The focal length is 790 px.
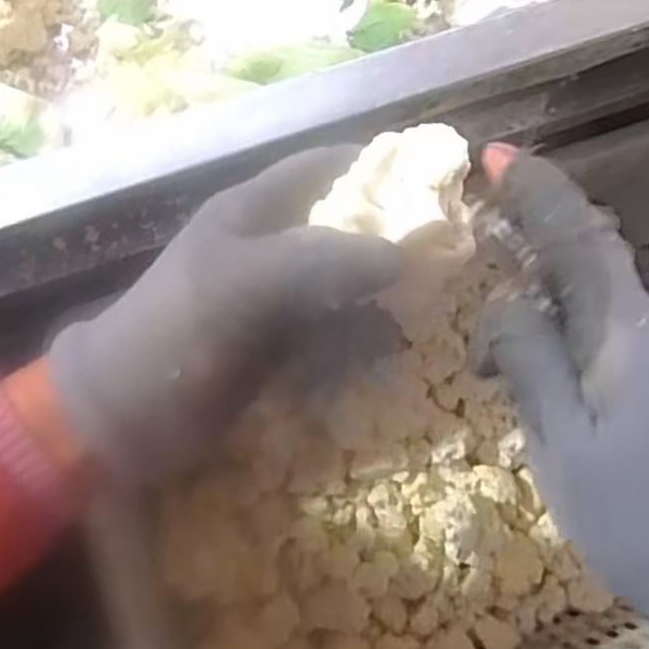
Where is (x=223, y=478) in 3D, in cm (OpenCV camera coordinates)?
(-7.9, 11.8, 62.2)

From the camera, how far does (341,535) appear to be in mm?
641

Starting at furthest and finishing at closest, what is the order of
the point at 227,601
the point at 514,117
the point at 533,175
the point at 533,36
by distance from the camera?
the point at 227,601 > the point at 514,117 > the point at 533,36 > the point at 533,175

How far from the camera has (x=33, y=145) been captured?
39.6 centimetres

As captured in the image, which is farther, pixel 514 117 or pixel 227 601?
pixel 227 601

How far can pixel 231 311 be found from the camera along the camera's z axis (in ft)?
0.833

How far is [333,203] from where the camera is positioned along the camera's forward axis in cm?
28.8

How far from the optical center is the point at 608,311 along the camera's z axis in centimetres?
24.4

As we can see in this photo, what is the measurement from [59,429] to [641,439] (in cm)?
18.2

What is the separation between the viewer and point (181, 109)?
0.410 metres

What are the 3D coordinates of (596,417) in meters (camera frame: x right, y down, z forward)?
(0.082, 0.028, 0.251)

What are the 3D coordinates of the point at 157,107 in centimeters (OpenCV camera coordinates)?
(-8.9, -11.6, 41.1)

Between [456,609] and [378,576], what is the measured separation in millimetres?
76

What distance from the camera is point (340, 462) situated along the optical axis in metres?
0.628

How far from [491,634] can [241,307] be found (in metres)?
0.494

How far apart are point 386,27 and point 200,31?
10.6 cm

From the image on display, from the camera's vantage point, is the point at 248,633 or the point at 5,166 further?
the point at 248,633

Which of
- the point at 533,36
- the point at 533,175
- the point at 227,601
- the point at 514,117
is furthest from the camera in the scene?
the point at 227,601

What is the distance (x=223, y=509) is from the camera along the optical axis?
0.623m

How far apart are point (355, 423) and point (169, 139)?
11.78 inches

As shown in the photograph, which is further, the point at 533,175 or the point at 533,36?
the point at 533,36

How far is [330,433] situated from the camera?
622mm

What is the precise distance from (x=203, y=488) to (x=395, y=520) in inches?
6.00
